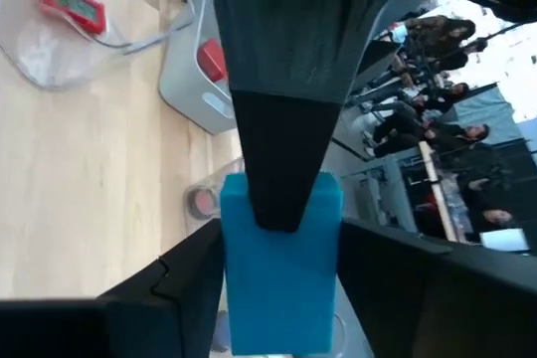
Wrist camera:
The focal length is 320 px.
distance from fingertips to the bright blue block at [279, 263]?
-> 0.5 in.
